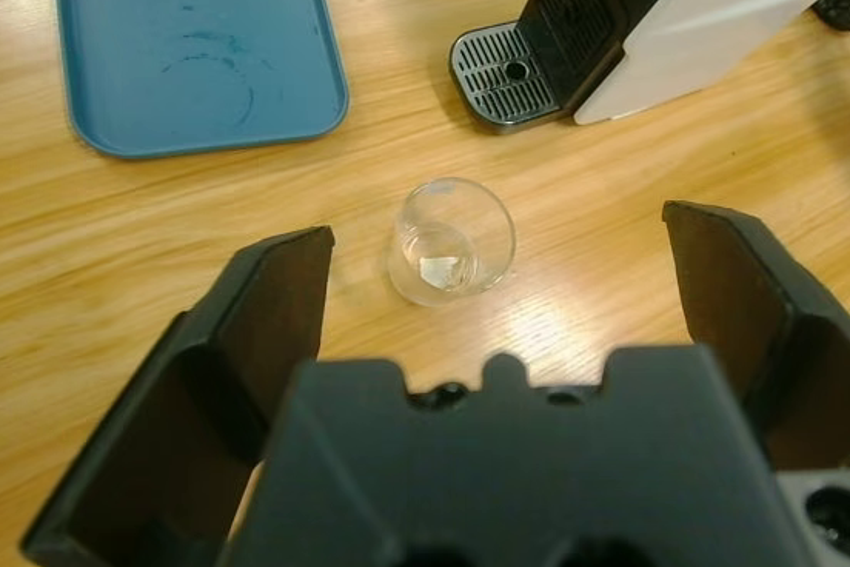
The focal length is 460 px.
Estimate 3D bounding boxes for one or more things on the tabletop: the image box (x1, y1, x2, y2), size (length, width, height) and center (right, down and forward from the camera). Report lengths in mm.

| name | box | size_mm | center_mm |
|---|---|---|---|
| clear glass cup | [388, 177, 516, 307] | [76, 71, 70] | [17, -27, 311] |

